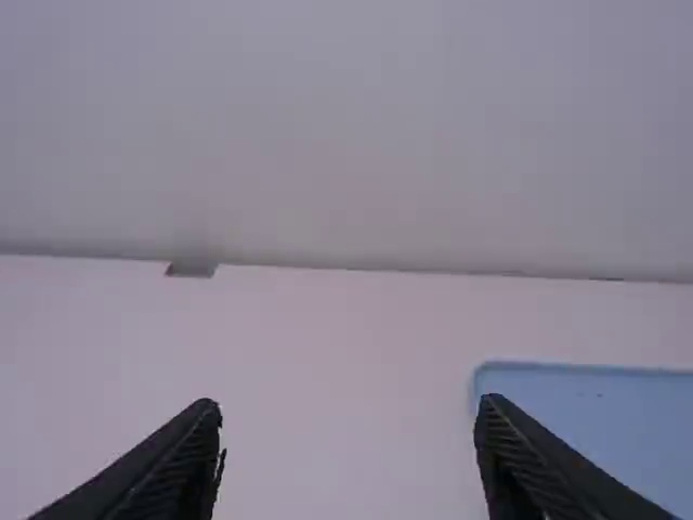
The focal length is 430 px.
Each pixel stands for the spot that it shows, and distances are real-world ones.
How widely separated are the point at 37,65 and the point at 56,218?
8.13 inches

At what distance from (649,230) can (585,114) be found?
0.194 metres

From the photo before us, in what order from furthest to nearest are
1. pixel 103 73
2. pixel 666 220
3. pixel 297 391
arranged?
pixel 666 220 → pixel 103 73 → pixel 297 391

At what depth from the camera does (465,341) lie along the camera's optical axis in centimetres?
48.0

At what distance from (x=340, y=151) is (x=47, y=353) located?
1.308 feet

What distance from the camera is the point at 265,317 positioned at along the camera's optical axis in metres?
0.507

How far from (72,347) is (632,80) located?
2.196 ft

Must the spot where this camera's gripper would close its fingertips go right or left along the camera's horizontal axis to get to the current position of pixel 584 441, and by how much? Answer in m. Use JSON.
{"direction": "right", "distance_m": 0.216}

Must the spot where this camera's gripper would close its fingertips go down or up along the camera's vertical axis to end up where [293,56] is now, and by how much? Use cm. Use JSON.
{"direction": "up", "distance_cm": 25.6}

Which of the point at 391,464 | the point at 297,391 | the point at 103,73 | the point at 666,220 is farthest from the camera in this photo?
the point at 666,220

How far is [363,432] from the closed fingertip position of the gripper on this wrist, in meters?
0.320

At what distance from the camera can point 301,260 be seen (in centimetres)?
60.6

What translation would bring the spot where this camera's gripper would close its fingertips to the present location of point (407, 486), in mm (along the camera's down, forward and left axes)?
(150, 257, -49)

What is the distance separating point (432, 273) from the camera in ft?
1.987

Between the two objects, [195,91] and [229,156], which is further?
[229,156]

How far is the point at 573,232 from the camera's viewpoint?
1.817ft

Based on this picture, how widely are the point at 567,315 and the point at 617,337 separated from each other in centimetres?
5.6

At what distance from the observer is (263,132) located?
1.641 feet

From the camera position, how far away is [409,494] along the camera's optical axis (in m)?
0.347

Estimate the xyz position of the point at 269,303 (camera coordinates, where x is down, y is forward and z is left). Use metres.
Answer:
(0.048, 0.528, 0.098)

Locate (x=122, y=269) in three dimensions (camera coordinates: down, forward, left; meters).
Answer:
(0.006, 0.578, 0.308)

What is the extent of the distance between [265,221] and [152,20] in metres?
0.256

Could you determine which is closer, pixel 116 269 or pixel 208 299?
pixel 208 299

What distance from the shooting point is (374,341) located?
1.570 ft

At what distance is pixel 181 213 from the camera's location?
1.882 feet

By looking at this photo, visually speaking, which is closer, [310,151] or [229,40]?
[229,40]

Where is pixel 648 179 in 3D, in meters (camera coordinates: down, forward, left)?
(-0.103, 0.505, -0.361)
